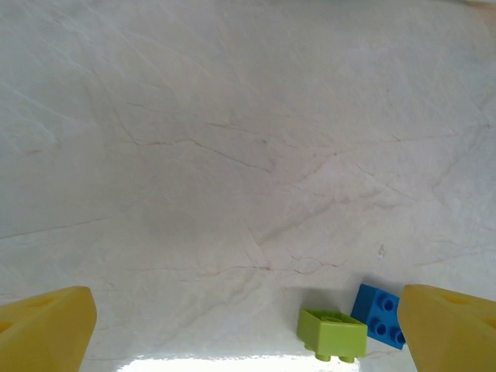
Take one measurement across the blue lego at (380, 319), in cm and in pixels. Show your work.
Actual size ≈ 3.2 cm
Edges: (372, 338), (391, 294)
Size in the image = √((391 - 372)² + (338 - 294)²) = 48 px
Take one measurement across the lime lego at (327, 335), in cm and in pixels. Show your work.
Actual size ≈ 4.3 cm
Edges: (297, 333), (367, 338)
Size in the image = √((367 - 297)² + (338 - 333)²) = 70 px
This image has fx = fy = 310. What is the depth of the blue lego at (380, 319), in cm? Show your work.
Depth = focal length × actual size / size in the image = 310 × 3.2 / 48 = 20.7 cm
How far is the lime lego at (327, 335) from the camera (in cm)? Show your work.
Depth = focal length × actual size / size in the image = 310 × 4.3 / 70 = 19.0 cm
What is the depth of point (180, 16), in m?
0.22
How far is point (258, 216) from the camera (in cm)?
21.1
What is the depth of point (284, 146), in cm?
22.2
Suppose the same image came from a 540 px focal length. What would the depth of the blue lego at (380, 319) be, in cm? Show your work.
Depth = focal length × actual size / size in the image = 540 × 3.2 / 48 = 36.0 cm
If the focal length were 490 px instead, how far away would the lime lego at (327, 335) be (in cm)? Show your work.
Depth = focal length × actual size / size in the image = 490 × 4.3 / 70 = 30.1 cm
